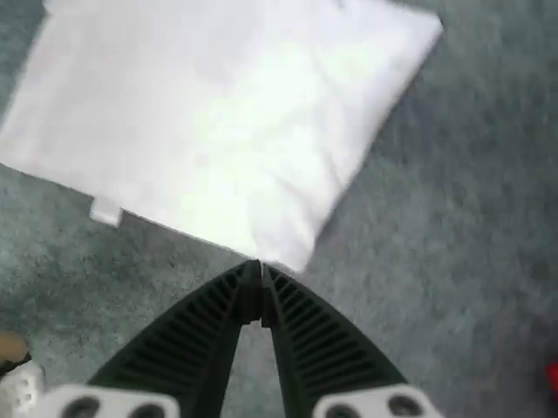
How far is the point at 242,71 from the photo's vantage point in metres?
0.205

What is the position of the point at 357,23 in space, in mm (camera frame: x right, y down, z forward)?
(35, -93, 197)

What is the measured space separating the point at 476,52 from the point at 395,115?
49 mm

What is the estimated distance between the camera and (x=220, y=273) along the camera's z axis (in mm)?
239

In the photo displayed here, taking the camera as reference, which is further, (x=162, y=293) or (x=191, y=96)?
(x=162, y=293)

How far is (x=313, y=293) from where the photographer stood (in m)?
0.111

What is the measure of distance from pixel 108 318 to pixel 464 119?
24.0 centimetres

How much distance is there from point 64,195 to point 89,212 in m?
0.016

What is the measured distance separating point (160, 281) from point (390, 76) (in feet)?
0.580

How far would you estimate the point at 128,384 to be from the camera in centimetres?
7.7

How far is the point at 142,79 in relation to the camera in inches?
8.16

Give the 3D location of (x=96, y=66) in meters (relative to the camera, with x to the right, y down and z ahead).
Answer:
(-0.100, -0.075, 0.206)

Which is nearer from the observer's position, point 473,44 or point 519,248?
point 473,44

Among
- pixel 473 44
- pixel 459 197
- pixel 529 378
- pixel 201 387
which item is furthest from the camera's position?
pixel 529 378

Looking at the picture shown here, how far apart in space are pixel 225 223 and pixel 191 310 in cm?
12.8

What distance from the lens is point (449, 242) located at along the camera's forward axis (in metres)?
0.228

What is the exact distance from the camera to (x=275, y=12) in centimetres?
19.7

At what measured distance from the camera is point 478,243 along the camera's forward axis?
227 millimetres

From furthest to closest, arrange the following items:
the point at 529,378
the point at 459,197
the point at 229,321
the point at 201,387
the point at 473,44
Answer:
the point at 529,378, the point at 459,197, the point at 473,44, the point at 229,321, the point at 201,387

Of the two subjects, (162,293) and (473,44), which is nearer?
(473,44)

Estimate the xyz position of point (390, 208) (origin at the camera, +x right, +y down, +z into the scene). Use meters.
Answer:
(0.058, -0.001, 0.223)

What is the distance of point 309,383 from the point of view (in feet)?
0.261

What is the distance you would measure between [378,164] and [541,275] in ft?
0.391
